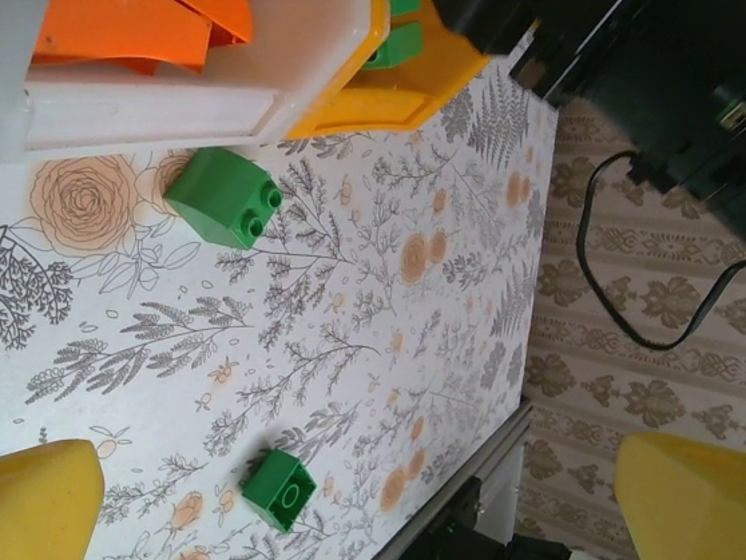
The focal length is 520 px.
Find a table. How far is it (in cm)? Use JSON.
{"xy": [357, 349], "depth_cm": 36.4}
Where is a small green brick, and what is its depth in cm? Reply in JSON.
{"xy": [277, 487], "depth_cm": 28.0}
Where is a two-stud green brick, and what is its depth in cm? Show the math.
Pixel: (223, 199)
Endpoints: (184, 169), (265, 228)
Size in the image = √((265 - 184)² + (228 - 169)²) = 100 px
Physical size ≈ 4.2 cm
Distance from the camera = focal length × physical size / size in the image = 520 × 4.2 / 100 = 21.8 cm
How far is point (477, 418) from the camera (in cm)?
59.8
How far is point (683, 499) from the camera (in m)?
0.076
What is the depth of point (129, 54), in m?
0.160
